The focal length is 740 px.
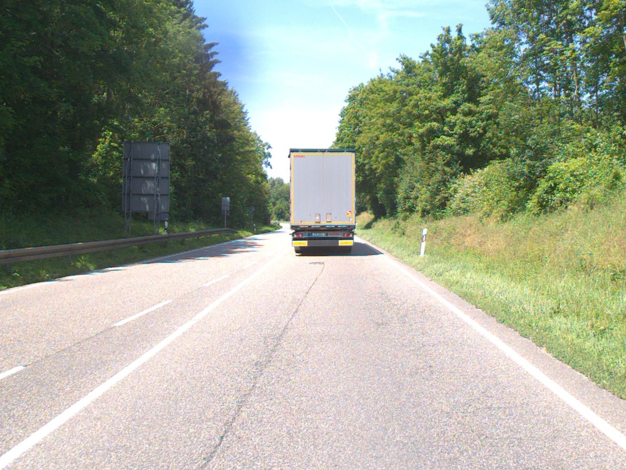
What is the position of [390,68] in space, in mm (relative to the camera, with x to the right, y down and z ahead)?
(7508, -15412, 71083)

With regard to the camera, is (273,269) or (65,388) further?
(273,269)

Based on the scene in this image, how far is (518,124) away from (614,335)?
17640 millimetres

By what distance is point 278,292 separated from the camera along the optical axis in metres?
15.1

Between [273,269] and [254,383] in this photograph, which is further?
[273,269]

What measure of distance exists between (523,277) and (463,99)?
3352 centimetres

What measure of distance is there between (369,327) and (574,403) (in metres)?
4.44

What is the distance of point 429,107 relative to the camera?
48.4 metres

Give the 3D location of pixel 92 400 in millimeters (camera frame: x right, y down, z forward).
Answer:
(-1844, 1318, 6334)

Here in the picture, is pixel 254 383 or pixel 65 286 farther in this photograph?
pixel 65 286

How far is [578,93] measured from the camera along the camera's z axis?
3292 cm

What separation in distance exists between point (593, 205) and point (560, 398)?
15422mm

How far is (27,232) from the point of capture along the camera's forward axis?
1055 inches

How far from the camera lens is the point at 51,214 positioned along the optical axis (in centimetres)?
3237

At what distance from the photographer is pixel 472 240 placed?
30.4 metres

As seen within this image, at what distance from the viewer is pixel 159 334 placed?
9.80 m

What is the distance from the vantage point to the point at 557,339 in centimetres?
899

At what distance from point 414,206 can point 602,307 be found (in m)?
50.2

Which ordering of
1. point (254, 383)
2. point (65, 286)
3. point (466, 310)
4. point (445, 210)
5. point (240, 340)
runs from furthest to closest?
1. point (445, 210)
2. point (65, 286)
3. point (466, 310)
4. point (240, 340)
5. point (254, 383)

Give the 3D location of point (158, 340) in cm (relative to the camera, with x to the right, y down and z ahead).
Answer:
(-194, 126, 944)

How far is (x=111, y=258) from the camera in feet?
84.5

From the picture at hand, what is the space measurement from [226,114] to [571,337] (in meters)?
66.5

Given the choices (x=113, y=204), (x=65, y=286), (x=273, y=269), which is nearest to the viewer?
(x=65, y=286)
